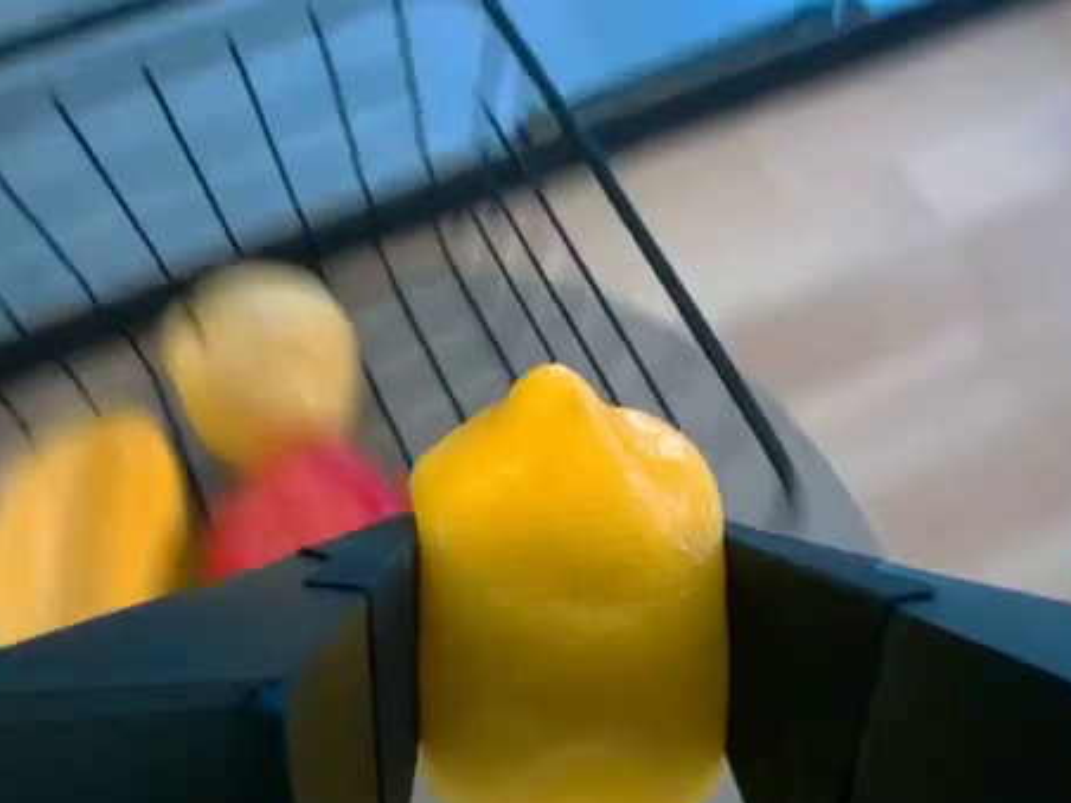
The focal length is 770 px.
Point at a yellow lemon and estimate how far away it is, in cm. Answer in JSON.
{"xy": [261, 344], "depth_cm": 28.3}
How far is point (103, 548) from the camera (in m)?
0.27
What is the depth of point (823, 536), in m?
0.33
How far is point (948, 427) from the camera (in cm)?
34.3
